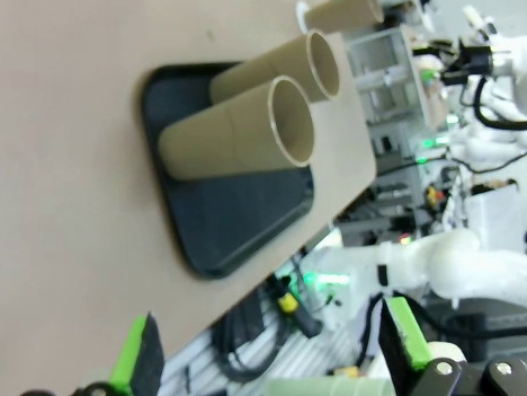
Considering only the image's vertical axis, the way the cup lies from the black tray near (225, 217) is up.
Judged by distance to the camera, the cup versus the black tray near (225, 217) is closer.
